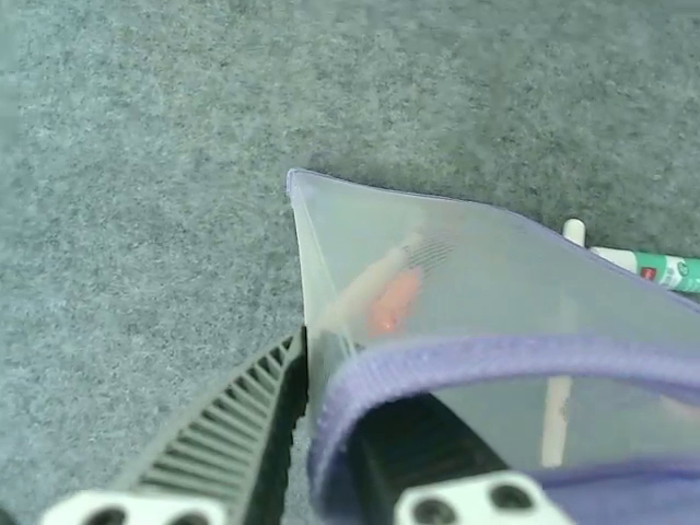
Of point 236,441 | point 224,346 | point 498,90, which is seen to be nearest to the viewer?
point 236,441

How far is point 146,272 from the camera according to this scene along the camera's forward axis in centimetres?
28.4

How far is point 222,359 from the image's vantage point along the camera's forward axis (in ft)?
0.925

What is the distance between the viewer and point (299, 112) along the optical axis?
0.972 feet

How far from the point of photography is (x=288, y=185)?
29.1 centimetres

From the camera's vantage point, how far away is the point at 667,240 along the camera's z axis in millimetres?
301

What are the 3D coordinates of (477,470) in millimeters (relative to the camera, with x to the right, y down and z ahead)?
(21, 34, 82)

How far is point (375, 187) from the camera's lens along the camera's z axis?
0.293 metres

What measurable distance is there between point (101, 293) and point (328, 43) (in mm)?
199

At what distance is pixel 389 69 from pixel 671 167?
18.3 cm

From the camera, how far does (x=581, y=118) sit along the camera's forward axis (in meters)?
0.305

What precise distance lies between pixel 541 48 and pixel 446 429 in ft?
0.948

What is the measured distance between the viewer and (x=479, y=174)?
0.980 feet

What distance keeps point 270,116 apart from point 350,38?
69mm

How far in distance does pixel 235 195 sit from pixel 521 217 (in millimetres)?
169

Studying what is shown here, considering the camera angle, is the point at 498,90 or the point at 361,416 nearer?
the point at 361,416

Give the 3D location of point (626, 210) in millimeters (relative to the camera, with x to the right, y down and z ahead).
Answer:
(168, -33, 301)

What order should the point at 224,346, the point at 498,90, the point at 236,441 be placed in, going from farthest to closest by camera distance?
1. the point at 498,90
2. the point at 224,346
3. the point at 236,441

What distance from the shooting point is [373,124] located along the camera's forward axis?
298 mm

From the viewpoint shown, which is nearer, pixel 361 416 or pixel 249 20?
pixel 361 416

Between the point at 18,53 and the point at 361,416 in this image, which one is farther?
the point at 18,53

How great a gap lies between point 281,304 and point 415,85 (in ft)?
0.508

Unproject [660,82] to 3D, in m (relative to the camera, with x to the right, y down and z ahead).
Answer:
(0.195, -0.114, 0.309)
